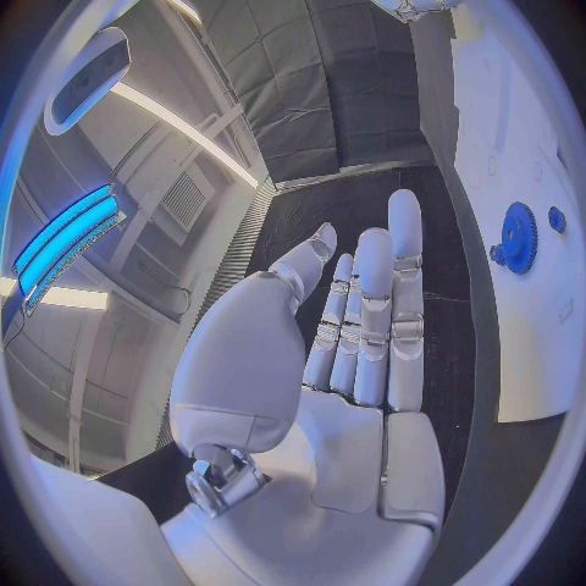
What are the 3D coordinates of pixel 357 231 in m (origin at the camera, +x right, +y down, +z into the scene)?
(0.340, -0.281, 0.860)

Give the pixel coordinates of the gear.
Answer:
[519,236]

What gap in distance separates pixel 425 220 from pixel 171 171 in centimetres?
208.8

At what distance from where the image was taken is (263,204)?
150.3cm

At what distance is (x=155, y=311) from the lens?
1250mm

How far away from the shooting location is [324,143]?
1.018 meters

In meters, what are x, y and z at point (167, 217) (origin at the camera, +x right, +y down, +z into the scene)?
(-1.396, -0.666, 1.407)

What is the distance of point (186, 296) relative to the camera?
1.394m

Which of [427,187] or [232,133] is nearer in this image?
[427,187]

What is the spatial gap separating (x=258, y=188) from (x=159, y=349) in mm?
1766

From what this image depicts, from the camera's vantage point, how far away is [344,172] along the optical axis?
45.19 inches

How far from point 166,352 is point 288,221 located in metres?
1.461

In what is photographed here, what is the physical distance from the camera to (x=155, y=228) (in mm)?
1332

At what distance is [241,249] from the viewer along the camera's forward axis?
131.8cm

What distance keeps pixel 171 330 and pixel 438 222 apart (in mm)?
2162

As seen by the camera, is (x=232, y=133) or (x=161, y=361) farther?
(x=232, y=133)

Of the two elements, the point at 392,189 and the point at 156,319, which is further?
the point at 156,319

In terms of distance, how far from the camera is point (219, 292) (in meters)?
1.217
